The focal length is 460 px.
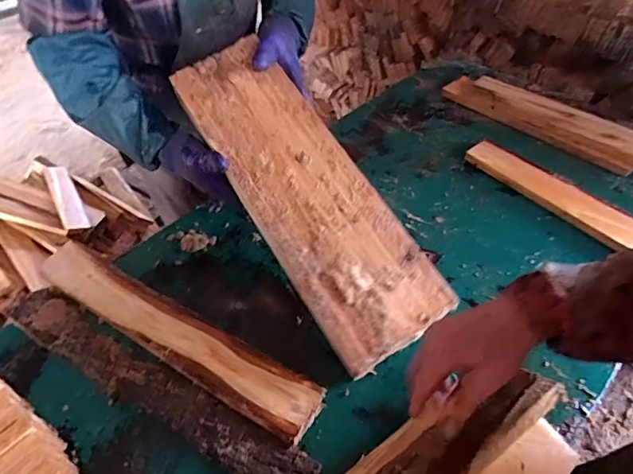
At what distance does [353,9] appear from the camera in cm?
146.4

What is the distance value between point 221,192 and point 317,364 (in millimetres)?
284

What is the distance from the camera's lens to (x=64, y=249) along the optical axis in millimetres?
766

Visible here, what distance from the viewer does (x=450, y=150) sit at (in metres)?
0.920

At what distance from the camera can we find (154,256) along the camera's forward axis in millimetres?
761

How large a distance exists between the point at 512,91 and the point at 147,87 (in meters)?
0.720

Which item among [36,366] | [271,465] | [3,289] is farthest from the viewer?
[3,289]

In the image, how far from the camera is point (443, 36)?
126.0 cm

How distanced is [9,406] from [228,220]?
411 millimetres

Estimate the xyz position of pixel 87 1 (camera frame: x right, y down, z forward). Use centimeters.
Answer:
(-30.9, -31.9, 62.7)

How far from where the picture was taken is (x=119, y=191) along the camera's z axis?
71.36 inches

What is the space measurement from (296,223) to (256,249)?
0.173m

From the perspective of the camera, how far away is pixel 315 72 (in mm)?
1831

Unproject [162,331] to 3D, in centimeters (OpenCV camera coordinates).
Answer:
(-21.1, 12.9, 63.3)

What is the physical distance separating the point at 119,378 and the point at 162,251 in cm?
23.0

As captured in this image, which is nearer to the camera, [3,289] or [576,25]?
[576,25]

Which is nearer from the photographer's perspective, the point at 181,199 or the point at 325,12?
the point at 181,199

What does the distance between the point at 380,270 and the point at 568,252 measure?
1.101 feet

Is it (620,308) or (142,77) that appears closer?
(620,308)

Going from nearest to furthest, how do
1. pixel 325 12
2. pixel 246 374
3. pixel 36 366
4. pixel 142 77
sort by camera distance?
pixel 246 374, pixel 36 366, pixel 142 77, pixel 325 12

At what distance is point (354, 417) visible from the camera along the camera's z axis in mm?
566

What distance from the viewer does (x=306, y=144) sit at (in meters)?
0.646

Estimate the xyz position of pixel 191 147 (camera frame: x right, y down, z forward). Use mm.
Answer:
(-182, -131, 675)
